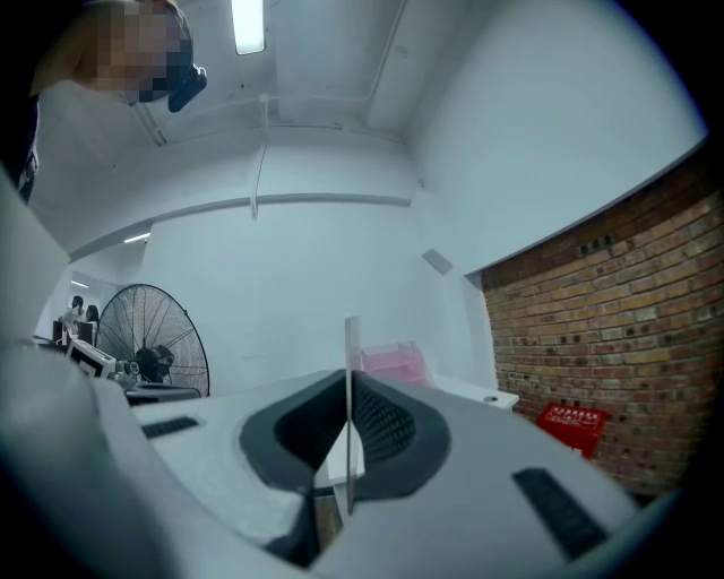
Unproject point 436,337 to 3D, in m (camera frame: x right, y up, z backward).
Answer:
(0.521, -0.331, -1.081)

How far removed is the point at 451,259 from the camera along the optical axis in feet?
3.523

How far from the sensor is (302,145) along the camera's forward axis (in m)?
1.163

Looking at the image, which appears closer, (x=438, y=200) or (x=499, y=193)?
(x=499, y=193)

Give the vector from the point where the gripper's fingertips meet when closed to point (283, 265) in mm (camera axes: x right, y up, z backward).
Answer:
(-460, 199, -885)

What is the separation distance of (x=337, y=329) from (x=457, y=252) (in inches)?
37.28

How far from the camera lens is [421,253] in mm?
1200

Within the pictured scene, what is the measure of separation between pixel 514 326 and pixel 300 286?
1.322m

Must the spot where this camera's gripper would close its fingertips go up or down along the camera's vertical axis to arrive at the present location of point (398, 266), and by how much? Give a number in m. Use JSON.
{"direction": "up", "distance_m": 0.208}

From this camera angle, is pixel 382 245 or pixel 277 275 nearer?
pixel 277 275

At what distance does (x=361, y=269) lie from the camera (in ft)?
3.558

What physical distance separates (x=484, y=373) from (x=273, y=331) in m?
1.375

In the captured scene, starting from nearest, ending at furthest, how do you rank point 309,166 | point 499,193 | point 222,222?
point 499,193 < point 222,222 < point 309,166

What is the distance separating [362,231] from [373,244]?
0.126m

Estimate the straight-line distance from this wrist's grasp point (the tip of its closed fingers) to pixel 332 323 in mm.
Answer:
893

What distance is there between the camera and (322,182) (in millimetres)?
1114

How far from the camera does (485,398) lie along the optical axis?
1.895ft

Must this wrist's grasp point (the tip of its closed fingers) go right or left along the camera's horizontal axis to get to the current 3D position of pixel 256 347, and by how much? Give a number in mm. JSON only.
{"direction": "left", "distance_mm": 580}

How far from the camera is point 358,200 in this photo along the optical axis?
1.197 metres

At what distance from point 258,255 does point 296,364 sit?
70.6 cm

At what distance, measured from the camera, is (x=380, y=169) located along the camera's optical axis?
4.118 ft

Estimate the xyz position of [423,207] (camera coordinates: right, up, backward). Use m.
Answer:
(0.473, 0.602, -1.145)

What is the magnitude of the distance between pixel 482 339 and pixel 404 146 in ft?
6.158

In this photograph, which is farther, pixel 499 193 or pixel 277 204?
pixel 277 204

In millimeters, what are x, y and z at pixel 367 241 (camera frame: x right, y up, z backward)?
(52, 326, -1141)

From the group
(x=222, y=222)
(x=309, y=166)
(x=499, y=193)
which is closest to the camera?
(x=499, y=193)

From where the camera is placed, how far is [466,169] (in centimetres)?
85.9
